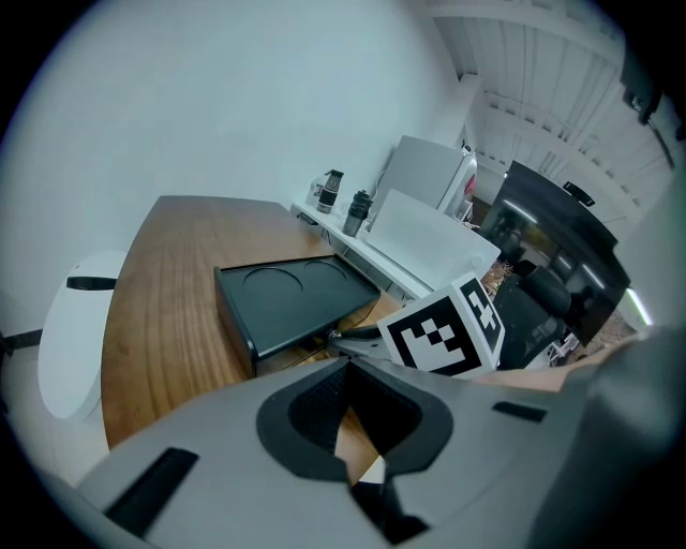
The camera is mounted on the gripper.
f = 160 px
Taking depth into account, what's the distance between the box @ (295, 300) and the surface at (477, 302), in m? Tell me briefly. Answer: About 0.197 meters apart.
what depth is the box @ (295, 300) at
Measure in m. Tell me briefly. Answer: 0.210 meters, roughly.
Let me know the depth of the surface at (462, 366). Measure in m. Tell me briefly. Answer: Close to 0.083 meters.
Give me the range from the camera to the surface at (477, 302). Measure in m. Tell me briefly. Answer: It's 0.098 meters away.
